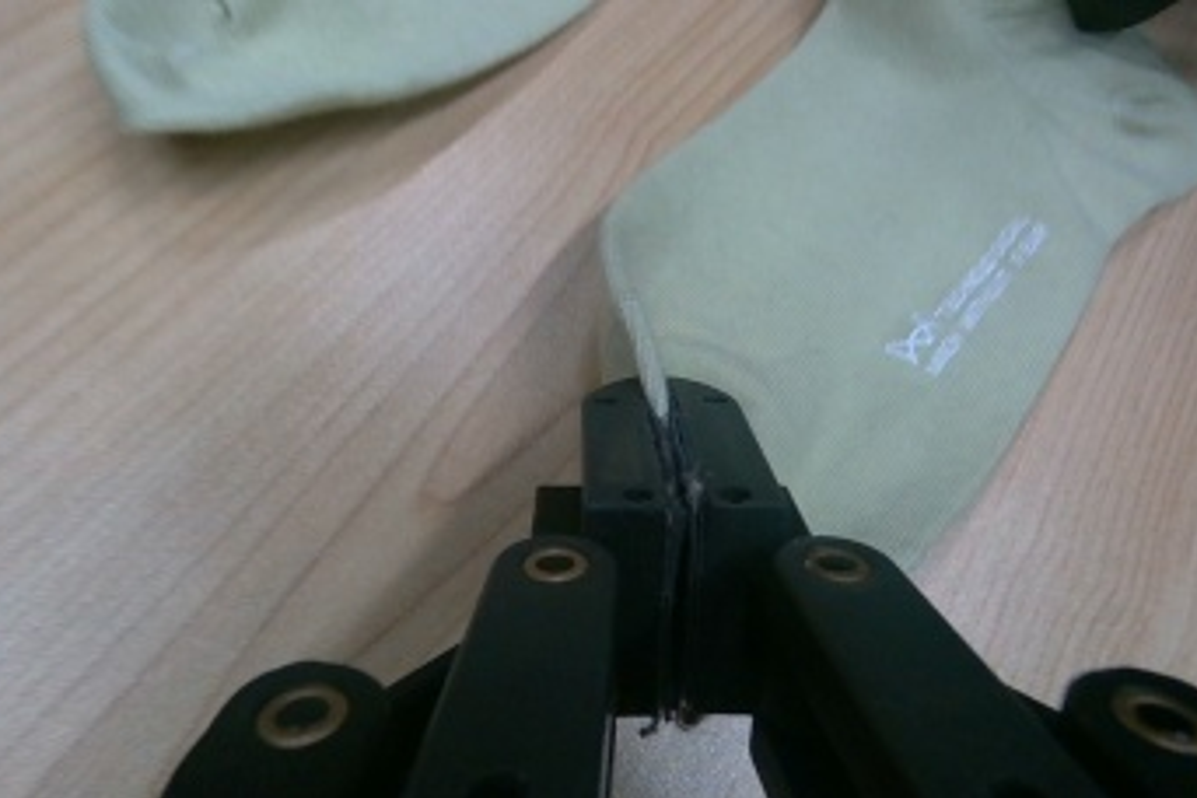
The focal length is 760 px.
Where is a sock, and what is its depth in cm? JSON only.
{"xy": [855, 250], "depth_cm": 14.0}
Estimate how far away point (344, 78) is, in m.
0.134
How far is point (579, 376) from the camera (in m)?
0.121
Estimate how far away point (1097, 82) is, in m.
0.169
